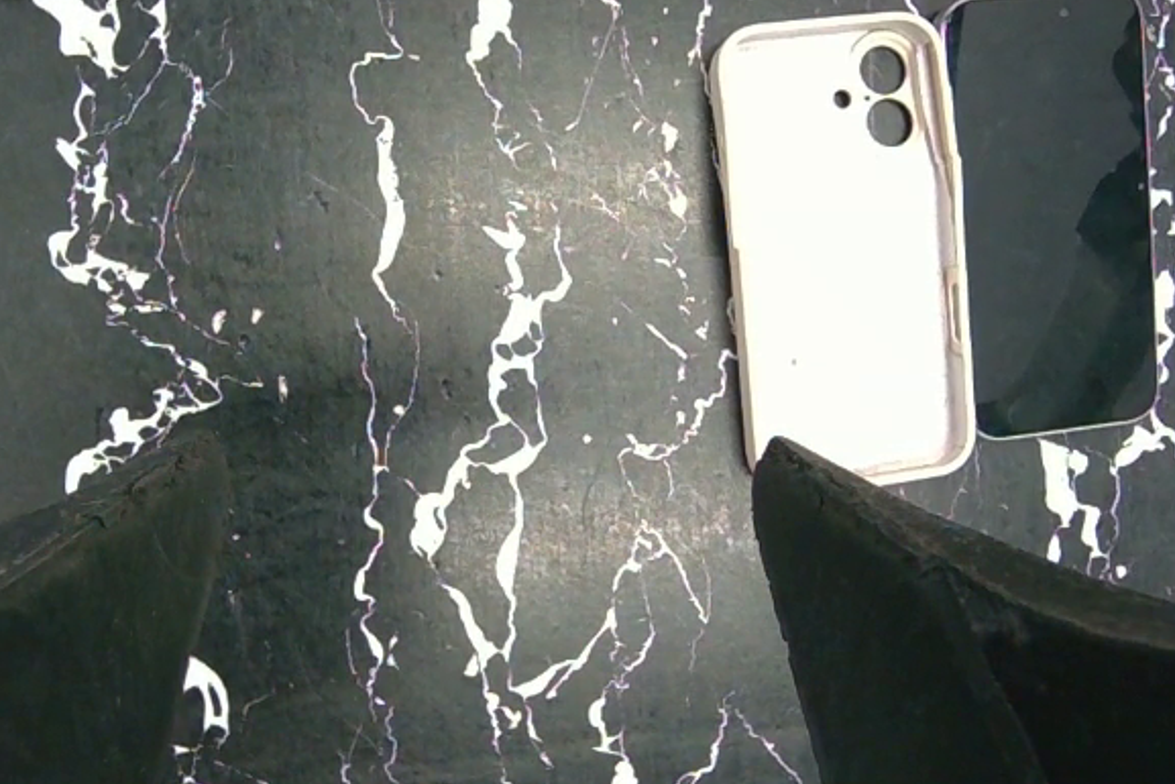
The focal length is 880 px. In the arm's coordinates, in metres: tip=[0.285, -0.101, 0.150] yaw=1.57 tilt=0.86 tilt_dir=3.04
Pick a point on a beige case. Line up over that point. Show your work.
Beige case: at (844, 204)
Where the gripper would land: (446, 398)
Gap right in the picture ≈ 0.129 m
Gap up in the picture ≈ 0.063 m
Picture right, in the arm's axes = (cos(yaw), sin(yaw)) = (cos(1.57), sin(1.57)) = (0.001, 1.000)
Picture up, in the arm's axes = (-sin(yaw), cos(yaw)) = (-1.000, 0.001)
Move = gap right * picture right + gap up * picture up = 0.129 * (0.001, 1.000) + 0.063 * (-1.000, 0.001) = (-0.063, 0.129) m
New position = tip + move = (0.285, -0.101) + (-0.063, 0.129) = (0.222, 0.028) m
Distance to move = sqrt((-0.063)^2 + 0.129^2) = 0.144 m
Already lined up (within 0.02 m)? 0.144 >= 0.02, so no
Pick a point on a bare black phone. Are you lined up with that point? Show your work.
Bare black phone: at (1047, 47)
Where the gripper would land: (446, 398)
Gap right in the picture ≈ 0.199 m
Gap up in the picture ≈ 0.116 m
Picture right, in the arm's axes = (cos(yaw), sin(yaw)) = (cos(1.57), sin(1.57)) = (0.001, 1.000)
Picture up, in the arm's axes = (-sin(yaw), cos(yaw)) = (-1.000, 0.001)
Move = gap right * picture right + gap up * picture up = 0.199 * (0.001, 1.000) + 0.116 * (-1.000, 0.001) = (-0.116, 0.199) m
New position = tip + move = (0.285, -0.101) + (-0.116, 0.199) = (0.169, 0.098) m
Distance to move = sqrt((-0.116)^2 + 0.199^2) = 0.230 m
Lined up (within 0.02 m)? 0.230 >= 0.02, so no
